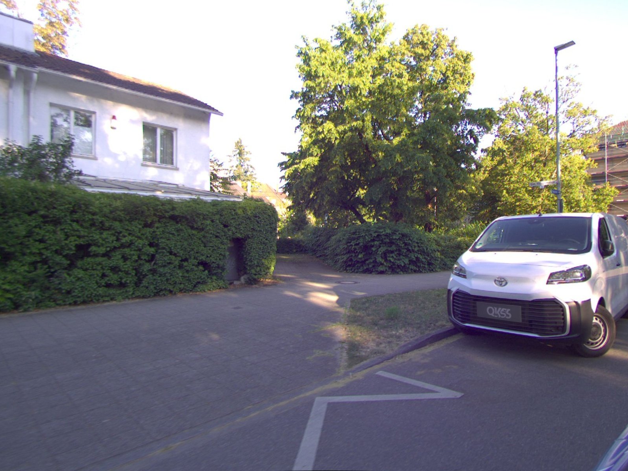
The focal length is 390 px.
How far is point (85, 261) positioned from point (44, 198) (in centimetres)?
140

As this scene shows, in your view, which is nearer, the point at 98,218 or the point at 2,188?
the point at 2,188

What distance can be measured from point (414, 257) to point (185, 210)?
9.34m

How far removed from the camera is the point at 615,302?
533cm

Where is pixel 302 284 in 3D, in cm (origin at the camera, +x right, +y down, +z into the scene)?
(-31, 135, 1112)

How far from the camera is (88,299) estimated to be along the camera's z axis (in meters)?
8.20

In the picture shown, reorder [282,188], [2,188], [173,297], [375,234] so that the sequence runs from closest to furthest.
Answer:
[2,188] → [173,297] → [375,234] → [282,188]

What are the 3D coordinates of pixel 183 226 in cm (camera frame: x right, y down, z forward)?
(-323, -22, 986)

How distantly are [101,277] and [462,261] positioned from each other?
7208 mm

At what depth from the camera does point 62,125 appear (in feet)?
42.4

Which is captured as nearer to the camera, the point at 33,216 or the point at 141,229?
the point at 33,216

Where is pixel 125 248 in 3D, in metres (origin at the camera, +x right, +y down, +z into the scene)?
(-4.15, 0.27, 8.74)

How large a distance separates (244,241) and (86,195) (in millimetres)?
3950

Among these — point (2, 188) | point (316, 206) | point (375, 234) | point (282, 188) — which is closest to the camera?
point (2, 188)

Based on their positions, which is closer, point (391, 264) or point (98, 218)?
point (98, 218)

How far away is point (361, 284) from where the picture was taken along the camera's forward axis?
1125cm

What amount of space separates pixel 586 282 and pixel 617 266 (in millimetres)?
1447

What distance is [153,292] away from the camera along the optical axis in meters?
9.09

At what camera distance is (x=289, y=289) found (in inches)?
406

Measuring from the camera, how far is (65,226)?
26.0ft

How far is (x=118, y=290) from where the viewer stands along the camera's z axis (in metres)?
8.65

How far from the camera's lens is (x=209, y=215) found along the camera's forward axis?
33.0ft

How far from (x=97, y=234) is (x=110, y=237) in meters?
0.25
